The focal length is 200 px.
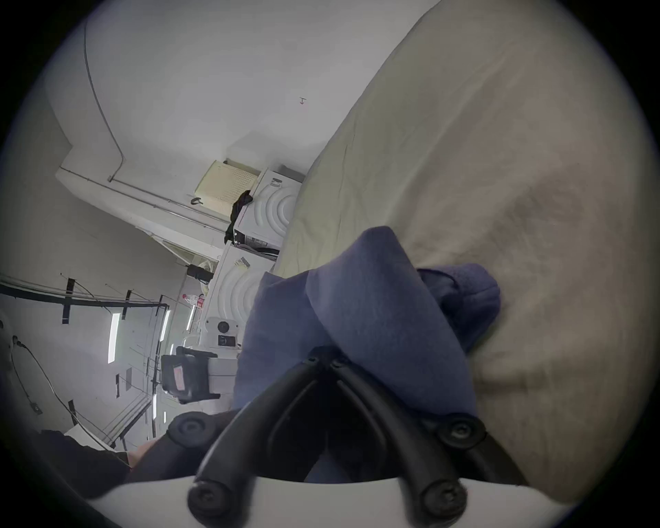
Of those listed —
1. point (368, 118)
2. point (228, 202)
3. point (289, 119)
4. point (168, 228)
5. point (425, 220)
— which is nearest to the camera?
point (425, 220)

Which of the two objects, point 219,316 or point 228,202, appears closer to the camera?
point 219,316

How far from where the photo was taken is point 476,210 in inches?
2.74

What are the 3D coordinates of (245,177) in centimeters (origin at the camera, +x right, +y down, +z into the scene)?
(-70.9, -72.3, 143.3)

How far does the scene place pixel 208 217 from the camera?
1850 mm

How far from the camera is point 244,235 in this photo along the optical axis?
118.7 cm

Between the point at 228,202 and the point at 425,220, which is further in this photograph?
the point at 228,202

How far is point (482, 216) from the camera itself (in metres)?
0.07

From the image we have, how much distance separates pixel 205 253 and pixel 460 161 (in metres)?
2.77

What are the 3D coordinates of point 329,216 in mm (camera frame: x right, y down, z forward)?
(0, -74, 295)

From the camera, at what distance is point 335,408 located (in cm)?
7.6

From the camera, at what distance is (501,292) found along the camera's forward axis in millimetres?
57

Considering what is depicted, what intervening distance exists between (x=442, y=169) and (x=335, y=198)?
22.1cm

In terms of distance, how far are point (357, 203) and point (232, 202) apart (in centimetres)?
146.5

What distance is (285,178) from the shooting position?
4.500ft

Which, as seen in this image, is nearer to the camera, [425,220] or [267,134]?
[425,220]

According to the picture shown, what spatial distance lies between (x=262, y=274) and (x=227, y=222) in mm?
1174

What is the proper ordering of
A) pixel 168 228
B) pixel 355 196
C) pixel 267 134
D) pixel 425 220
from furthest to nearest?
pixel 168 228 > pixel 267 134 > pixel 355 196 > pixel 425 220

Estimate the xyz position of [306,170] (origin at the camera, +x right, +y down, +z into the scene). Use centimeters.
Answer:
(-18.9, -74.9, 143.5)

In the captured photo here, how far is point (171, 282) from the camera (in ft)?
17.39

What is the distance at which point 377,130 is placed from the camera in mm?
229

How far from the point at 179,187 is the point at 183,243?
2.414ft

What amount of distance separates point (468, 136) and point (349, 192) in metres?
0.18
